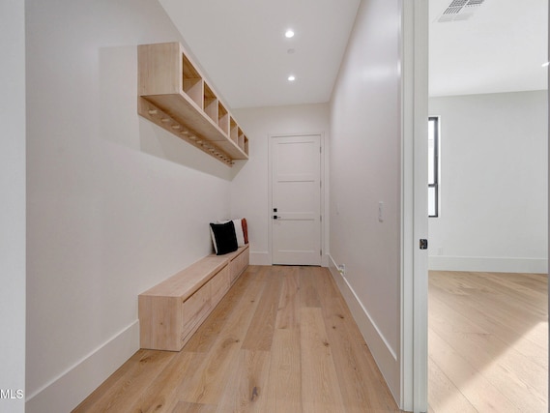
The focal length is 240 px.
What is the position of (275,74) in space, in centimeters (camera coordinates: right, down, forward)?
(-2, -179, 321)

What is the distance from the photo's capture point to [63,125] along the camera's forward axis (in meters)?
1.11

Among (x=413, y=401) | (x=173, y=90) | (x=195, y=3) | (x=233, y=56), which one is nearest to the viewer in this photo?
(x=413, y=401)

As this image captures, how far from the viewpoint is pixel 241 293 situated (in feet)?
9.26

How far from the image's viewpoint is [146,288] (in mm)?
1732

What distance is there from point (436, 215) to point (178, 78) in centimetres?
419

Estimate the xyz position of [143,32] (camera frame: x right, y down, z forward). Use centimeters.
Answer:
(-102, -134, 176)

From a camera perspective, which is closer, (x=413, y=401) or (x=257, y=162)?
(x=413, y=401)

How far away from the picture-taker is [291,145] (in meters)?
4.18

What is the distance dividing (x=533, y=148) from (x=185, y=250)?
17.2 ft

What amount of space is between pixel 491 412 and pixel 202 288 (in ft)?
6.33

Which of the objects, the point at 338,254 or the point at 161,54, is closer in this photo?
the point at 161,54

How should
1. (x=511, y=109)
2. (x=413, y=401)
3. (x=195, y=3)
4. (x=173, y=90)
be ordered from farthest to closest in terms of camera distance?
(x=511, y=109)
(x=195, y=3)
(x=173, y=90)
(x=413, y=401)

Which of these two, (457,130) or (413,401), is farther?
(457,130)

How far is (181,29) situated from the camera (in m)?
2.32

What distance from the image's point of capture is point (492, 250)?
12.8ft

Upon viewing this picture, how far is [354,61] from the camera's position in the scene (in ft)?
7.55

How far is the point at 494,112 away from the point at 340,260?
3440mm

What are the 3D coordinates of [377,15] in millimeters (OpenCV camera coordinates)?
(684, -1289, 1639)

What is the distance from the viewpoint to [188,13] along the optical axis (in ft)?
6.94

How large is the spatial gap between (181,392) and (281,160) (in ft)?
11.5

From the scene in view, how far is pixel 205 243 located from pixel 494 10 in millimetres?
3663

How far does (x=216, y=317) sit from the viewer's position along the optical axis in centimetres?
219
